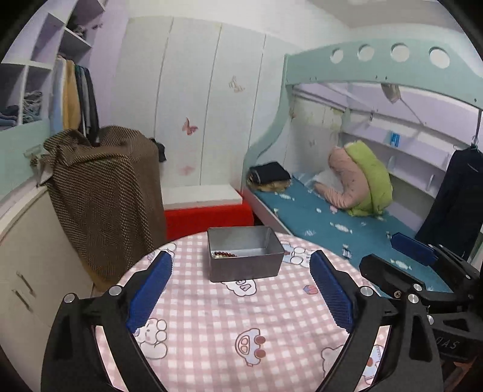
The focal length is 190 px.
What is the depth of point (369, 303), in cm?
6.2
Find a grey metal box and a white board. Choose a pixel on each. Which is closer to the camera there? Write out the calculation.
Grey metal box: at (254, 241), depth ~ 43.8 cm
White board: at (240, 46), depth ~ 116.6 cm
Depths: 43.8 < 116.6
Answer: grey metal box
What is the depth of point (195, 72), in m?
1.169
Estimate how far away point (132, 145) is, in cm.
72.7
